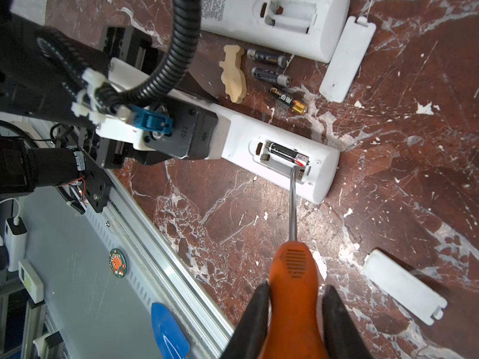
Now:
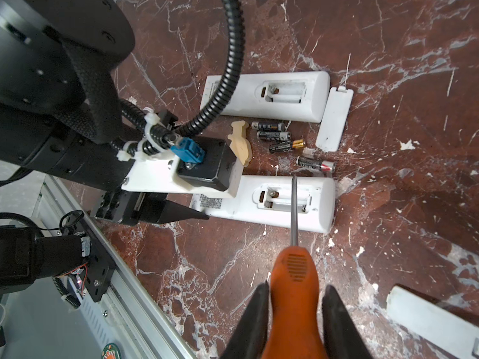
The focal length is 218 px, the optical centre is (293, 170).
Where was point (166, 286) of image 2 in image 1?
[160, 210]
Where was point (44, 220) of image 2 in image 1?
[35, 126]
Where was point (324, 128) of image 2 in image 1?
[332, 72]
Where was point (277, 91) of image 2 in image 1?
[280, 10]
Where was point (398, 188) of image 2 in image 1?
[402, 156]
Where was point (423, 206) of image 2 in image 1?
[424, 180]
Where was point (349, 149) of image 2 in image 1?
[357, 103]
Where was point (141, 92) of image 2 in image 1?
out of view
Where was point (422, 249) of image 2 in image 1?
[411, 221]
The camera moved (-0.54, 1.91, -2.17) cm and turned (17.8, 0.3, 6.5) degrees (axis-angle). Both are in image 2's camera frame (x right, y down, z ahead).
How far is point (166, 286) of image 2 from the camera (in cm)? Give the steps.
Match in image 1: (160, 210)
Lens distortion: small, but non-square pixels can throw off triangulation
Depth by eye: about 31.2 cm
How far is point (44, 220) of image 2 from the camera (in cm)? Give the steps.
Match in image 1: (35, 126)
Lens distortion: small
Without the rotation = (35, 126) rotated by (-17.8, -0.3, -6.5) degrees = (31, 224)
Parallax in x = 31 - 44 = -13 px
Pixels from centre = 31 - 293 = -262 px
Depth = (focal length * move right - pixels from centre * move ahead) / parallax = (218 * (-0.54) - (-262) * (-2.17)) / (-13) = (-117.72 - 568.54) / (-13) = -686.26 / (-13) = 52.8 cm
